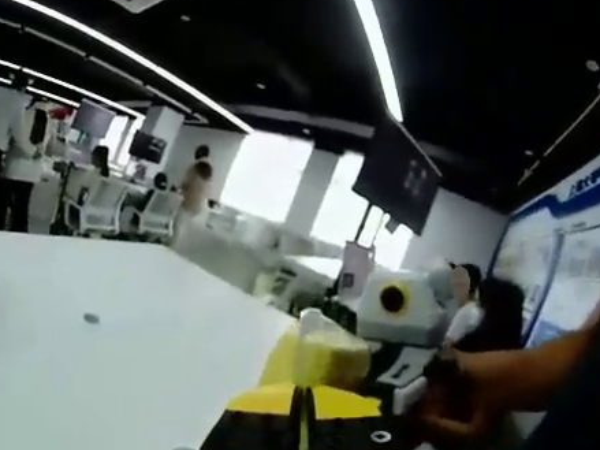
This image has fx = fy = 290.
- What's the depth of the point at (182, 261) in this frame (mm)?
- Close to 1207 millimeters.
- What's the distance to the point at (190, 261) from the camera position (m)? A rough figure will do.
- Its depth is about 1.26 meters.
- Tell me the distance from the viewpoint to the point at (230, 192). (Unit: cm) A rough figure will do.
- Its depth is about 571 centimeters.
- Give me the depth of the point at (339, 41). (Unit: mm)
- It's roughly 2514 millimeters from the lens.
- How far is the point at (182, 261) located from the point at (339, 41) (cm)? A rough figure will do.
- About 259 centimeters, straight-line.
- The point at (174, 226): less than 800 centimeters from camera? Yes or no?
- yes
